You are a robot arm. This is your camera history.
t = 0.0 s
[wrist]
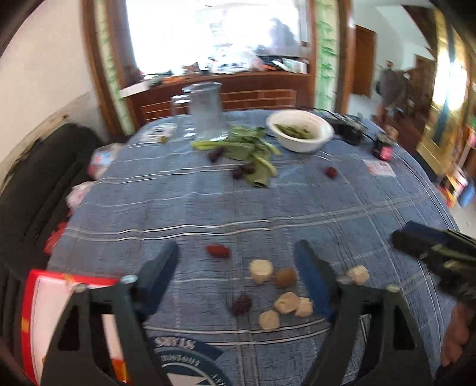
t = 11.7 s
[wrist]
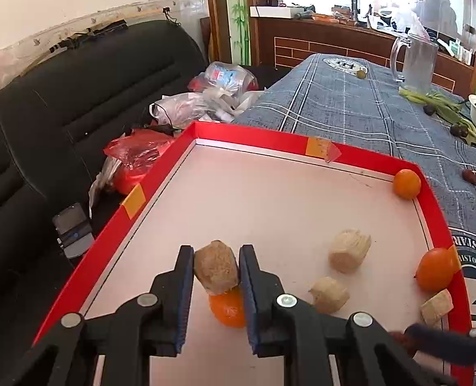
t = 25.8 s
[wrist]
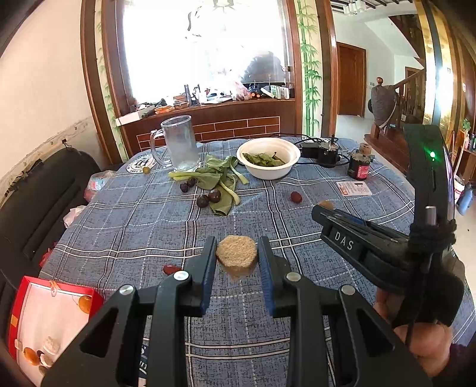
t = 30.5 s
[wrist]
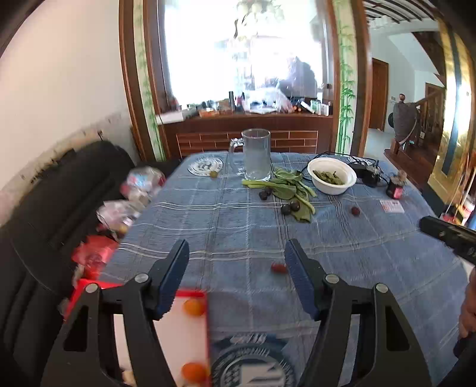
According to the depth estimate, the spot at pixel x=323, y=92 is 102 centimeters from the camera.
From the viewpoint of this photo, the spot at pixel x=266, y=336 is 20 centimeters away.
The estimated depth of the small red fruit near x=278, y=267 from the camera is 29 centimeters.
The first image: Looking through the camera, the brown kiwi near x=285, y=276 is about 19 centimeters away.
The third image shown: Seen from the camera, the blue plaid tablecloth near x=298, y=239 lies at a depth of 28 centimeters.
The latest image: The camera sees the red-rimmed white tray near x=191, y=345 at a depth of 19 centimeters.
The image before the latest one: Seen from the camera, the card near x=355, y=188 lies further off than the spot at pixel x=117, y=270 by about 11 centimeters.
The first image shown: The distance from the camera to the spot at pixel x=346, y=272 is 19 centimeters.
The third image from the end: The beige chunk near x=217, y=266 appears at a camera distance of 11 centimeters.
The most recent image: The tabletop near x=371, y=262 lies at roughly 27 centimeters from the camera.
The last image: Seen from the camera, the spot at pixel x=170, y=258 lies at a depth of 9 centimeters.
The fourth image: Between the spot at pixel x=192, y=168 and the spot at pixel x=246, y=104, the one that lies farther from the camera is the spot at pixel x=246, y=104.
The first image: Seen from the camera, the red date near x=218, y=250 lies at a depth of 23 centimeters.
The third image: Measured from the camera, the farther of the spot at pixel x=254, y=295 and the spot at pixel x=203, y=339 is the spot at pixel x=254, y=295.
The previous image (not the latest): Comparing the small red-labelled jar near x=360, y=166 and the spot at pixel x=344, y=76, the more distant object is the spot at pixel x=344, y=76.
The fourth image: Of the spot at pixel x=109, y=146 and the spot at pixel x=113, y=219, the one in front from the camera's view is the spot at pixel x=113, y=219.
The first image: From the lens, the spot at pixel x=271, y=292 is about 19 centimeters away.
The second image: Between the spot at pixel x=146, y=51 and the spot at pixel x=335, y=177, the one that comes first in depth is the spot at pixel x=335, y=177.
